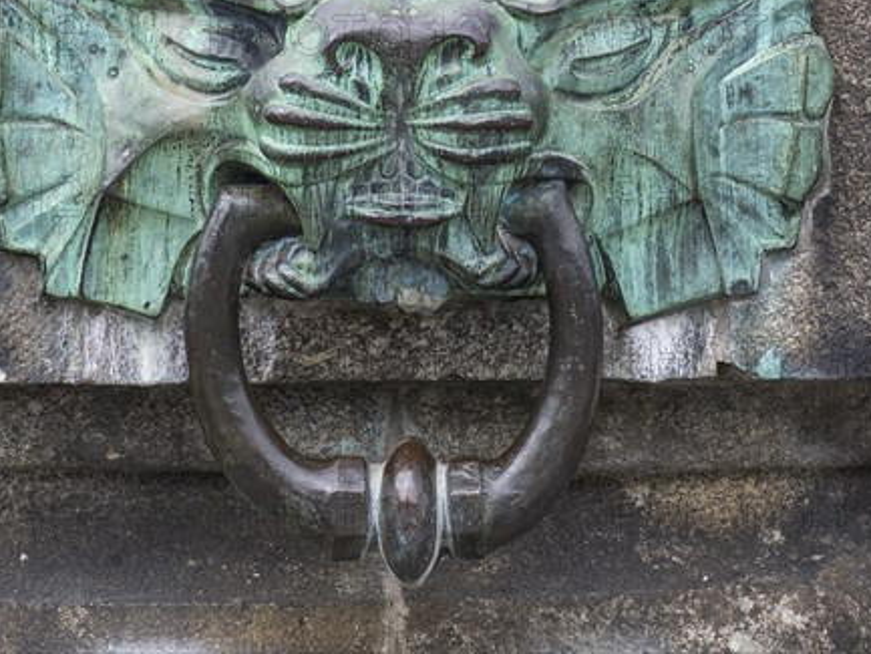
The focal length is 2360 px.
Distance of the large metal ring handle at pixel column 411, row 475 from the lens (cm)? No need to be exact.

161

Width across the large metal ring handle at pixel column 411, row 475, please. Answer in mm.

280

